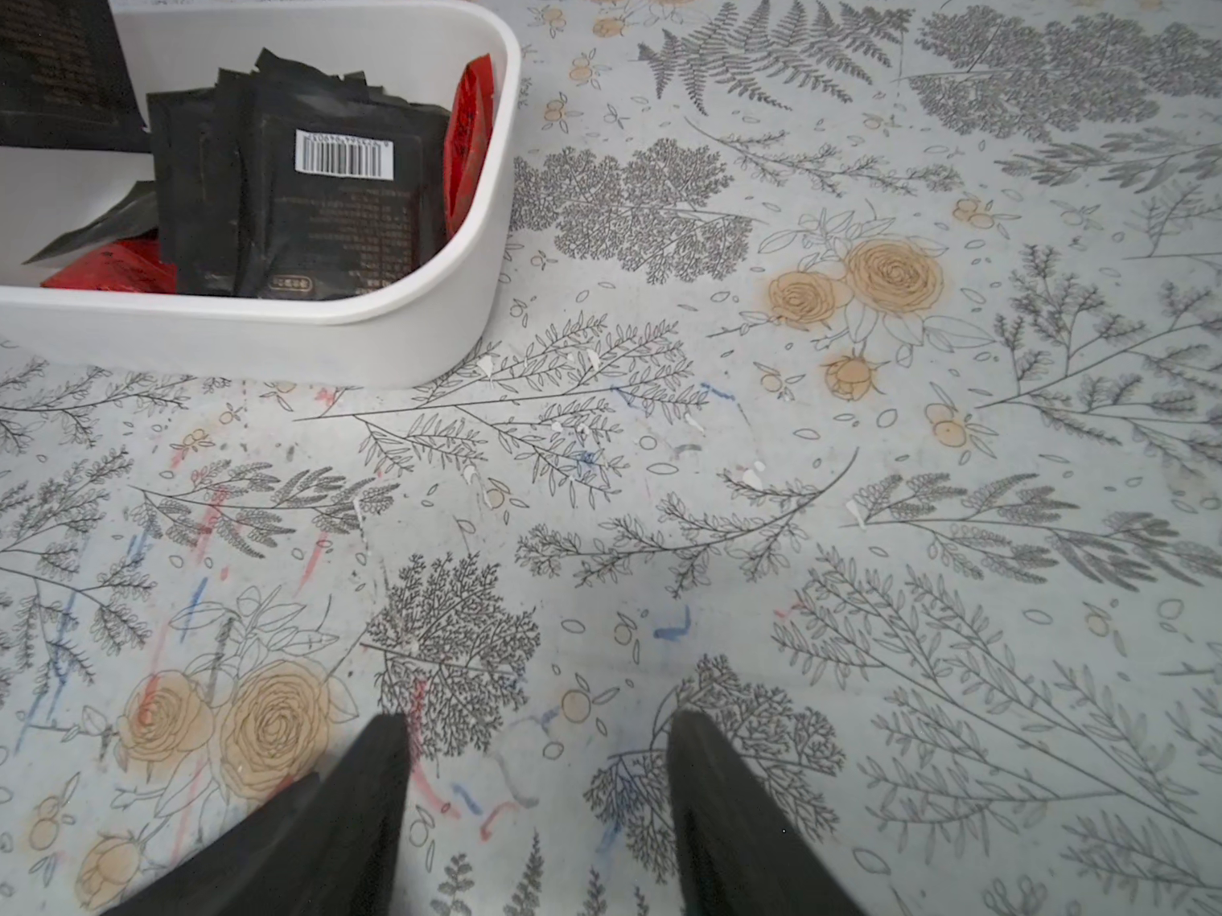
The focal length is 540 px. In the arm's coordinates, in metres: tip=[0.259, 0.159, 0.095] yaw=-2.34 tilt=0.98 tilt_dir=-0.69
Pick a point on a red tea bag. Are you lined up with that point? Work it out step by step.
Red tea bag: pixel (467, 137)
Where the gripper would land if lowered vertically: (569, 750)
Offset right in the picture ≈ -0.035 m
Offset up in the picture ≈ 0.203 m
Picture right, in the arm's axes = (cos(yaw), sin(yaw)) = (cos(-2.34), sin(-2.34)) = (-0.696, -0.718)
Picture up, in the arm's axes = (-sin(yaw), cos(yaw)) = (0.718, -0.696)
Move = offset right * picture right + offset up * picture up = -0.035 * (-0.696, -0.718) + 0.203 * (0.718, -0.696) = (0.170, -0.116) m
Target = tip + move = (0.259, 0.159) + (0.170, -0.116) = (0.429, 0.043) m
Length of the move = sqrt(0.170^2 + (-0.116)^2) = 0.206 m
Lined up (within 0.02 m)? 0.206 >= 0.02, so no
